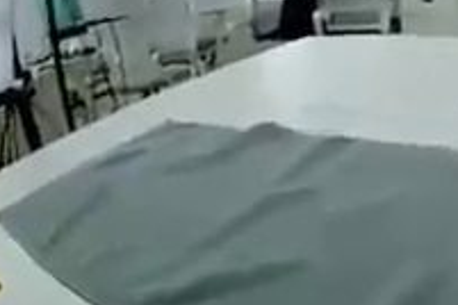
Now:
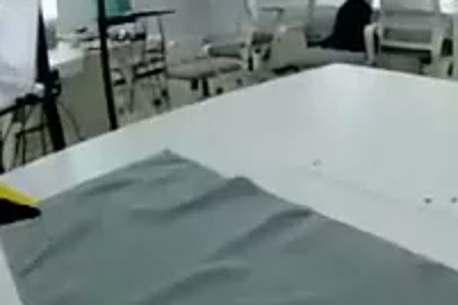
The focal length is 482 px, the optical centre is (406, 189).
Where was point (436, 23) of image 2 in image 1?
[381, 2]
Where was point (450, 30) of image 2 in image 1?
[395, 8]
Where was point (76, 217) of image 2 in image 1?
[92, 185]
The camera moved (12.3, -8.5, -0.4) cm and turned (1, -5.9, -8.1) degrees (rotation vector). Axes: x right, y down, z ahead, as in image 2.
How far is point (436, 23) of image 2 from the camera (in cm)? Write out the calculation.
In image 1: (381, 2)
Lens distortion: too large to triangulate
Estimated depth: about 315.7 cm
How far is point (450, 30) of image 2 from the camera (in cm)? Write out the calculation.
In image 1: (395, 8)
Lens distortion: too large to triangulate
Estimated depth: about 317.8 cm
